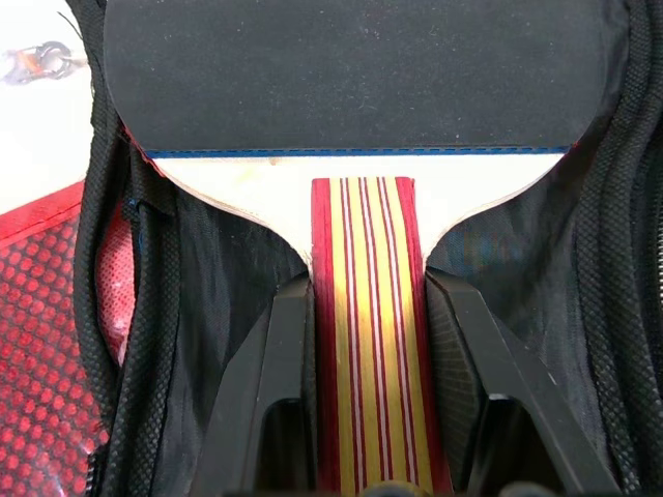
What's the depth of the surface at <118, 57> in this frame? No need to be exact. roughly 11 cm
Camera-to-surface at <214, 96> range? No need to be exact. roughly 11 cm
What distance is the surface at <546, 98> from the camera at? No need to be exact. roughly 11 cm
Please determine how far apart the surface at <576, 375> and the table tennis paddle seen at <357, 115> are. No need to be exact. roughly 9 cm
